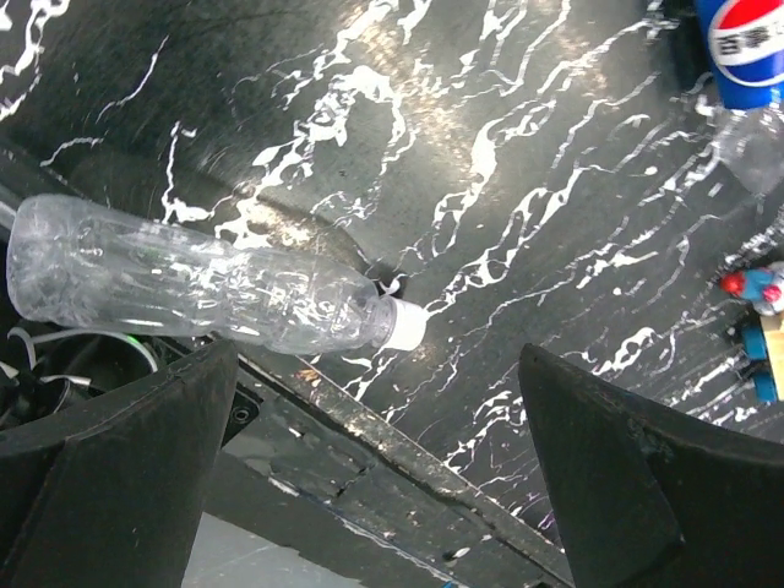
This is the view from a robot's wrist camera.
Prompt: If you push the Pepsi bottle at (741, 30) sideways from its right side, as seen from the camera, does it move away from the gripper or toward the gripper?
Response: toward the gripper

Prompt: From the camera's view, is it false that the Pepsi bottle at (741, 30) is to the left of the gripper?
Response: yes

